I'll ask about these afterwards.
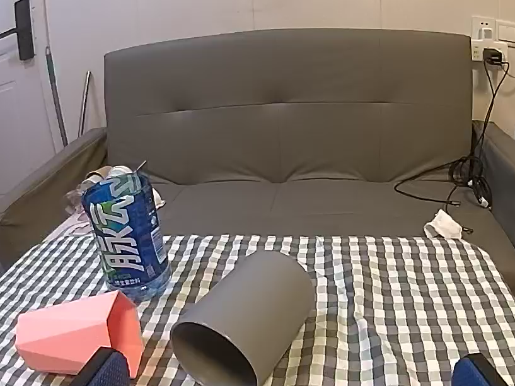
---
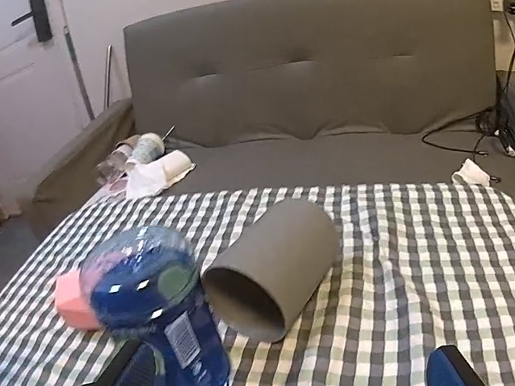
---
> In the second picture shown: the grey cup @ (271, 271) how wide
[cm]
~6.8 centimeters.
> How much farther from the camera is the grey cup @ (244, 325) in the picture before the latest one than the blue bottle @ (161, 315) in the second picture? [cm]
4.0 centimeters.
